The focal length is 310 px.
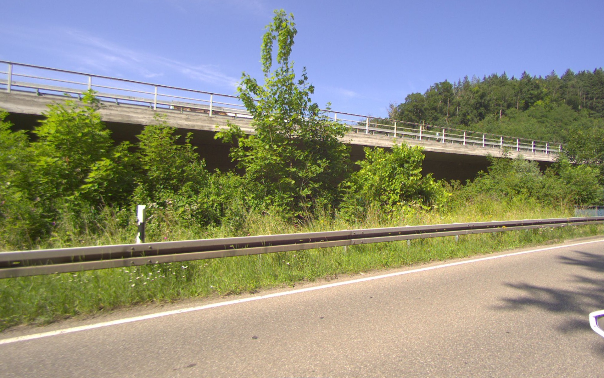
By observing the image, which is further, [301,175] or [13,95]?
[13,95]

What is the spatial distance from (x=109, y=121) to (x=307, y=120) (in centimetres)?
817

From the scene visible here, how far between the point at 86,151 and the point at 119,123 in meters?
6.57

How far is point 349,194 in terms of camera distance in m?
11.3

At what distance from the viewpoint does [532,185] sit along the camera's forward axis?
17150 millimetres

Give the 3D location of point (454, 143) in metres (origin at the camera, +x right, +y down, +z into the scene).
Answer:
(11.05, -3.36, 22.85)

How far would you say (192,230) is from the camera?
26.2ft

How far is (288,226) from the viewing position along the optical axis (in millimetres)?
8507

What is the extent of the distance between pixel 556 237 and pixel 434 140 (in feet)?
40.5

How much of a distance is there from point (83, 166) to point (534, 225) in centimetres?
1421

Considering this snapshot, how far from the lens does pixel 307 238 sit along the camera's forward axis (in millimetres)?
5865

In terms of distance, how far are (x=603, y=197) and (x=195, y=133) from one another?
2569 cm

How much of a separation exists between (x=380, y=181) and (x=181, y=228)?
8.60 metres

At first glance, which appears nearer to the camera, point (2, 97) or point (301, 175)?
point (301, 175)

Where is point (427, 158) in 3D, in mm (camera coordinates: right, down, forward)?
(10871, -2719, 27229)

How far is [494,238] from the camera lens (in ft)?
29.3

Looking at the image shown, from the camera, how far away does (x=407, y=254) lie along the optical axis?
6760 millimetres

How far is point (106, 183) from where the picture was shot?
8831 mm

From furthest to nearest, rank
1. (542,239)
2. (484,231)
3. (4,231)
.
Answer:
(542,239), (484,231), (4,231)

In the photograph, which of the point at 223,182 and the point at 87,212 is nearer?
the point at 87,212

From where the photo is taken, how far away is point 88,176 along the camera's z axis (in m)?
8.45

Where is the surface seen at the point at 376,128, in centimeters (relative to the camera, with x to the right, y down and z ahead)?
(483, -408, 2077)

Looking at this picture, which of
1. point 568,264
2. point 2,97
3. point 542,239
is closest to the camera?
point 568,264
